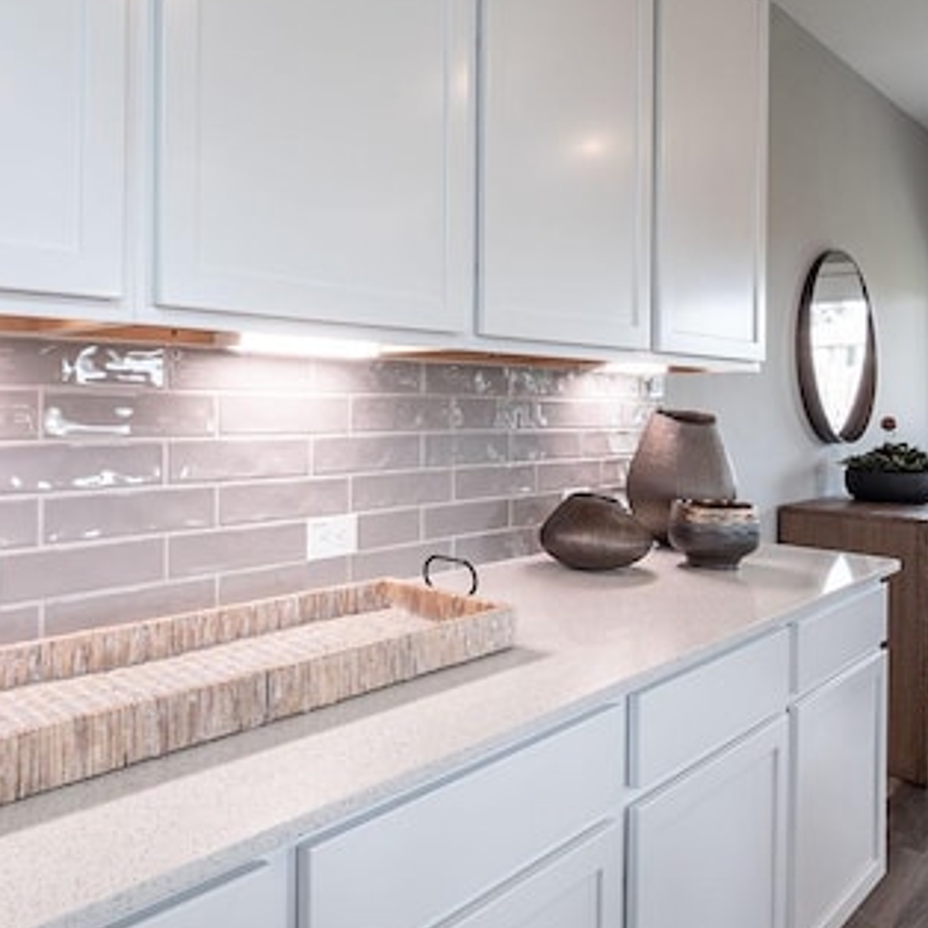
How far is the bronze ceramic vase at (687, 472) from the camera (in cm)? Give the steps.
Edges: (667, 408), (667, 546)
Actual size ≈ 33.9 cm
Apparent size = 546 - 408 = 138 px
Focal length ≈ 860 px
Depth = focal length × actual size / apparent size = 860 × 33.9 / 138 = 211.3 cm
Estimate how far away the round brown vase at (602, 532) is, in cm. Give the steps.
Edges: (537, 536), (652, 536)
Actual size ≈ 24.4 cm
Apparent size = 652 - 537 = 115 px
Depth = focal length × actual size / apparent size = 860 × 24.4 / 115 = 182.5 cm
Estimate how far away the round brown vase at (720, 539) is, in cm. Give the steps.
Edges: (668, 534), (760, 534)
Actual size ≈ 20.6 cm
Apparent size = 760 - 668 = 92 px
Depth = focal length × actual size / apparent size = 860 × 20.6 / 92 = 192.6 cm
